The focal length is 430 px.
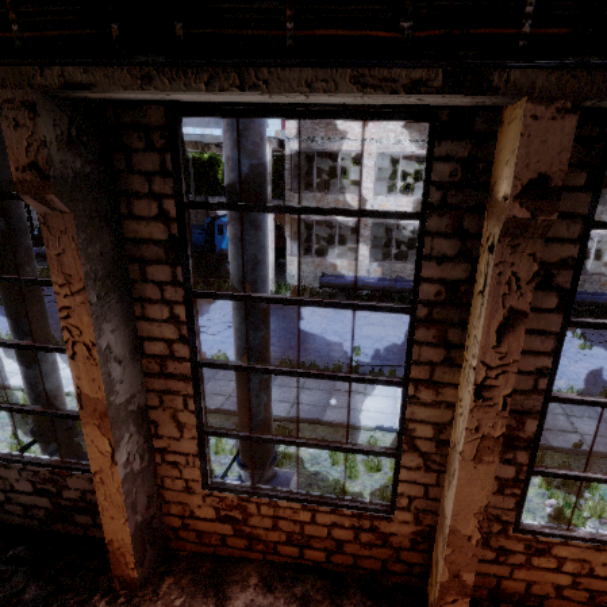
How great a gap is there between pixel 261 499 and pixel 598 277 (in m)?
22.9

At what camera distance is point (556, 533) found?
534 cm

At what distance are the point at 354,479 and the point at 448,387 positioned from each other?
199 inches

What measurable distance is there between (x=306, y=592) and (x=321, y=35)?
22.0 ft

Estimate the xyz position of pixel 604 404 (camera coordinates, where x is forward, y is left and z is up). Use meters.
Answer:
(4.78, -3.59, -1.21)

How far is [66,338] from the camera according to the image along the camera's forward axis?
520cm

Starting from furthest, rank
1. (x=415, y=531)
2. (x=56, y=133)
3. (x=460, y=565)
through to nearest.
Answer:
(x=415, y=531) → (x=460, y=565) → (x=56, y=133)

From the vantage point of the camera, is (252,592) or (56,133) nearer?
(56,133)

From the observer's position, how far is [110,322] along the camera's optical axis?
5.37 meters

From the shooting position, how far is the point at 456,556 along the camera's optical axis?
4827 mm

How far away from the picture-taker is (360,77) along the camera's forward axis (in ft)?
11.9

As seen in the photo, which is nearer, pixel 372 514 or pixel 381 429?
pixel 372 514

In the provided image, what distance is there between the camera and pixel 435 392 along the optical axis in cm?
519

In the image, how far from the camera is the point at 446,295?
16.0 feet

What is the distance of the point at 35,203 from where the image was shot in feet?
15.4

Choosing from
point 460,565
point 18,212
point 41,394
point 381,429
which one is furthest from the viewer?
point 381,429

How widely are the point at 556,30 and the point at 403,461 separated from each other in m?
4.74

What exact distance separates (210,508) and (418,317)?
4.36 meters

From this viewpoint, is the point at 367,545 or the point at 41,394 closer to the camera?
the point at 367,545

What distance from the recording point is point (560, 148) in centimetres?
339

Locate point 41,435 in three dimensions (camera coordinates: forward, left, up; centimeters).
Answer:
(811, 478, -247)

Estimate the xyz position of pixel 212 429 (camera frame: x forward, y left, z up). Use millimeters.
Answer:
(6181, 1286, -1831)

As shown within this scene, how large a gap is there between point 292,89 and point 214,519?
596cm
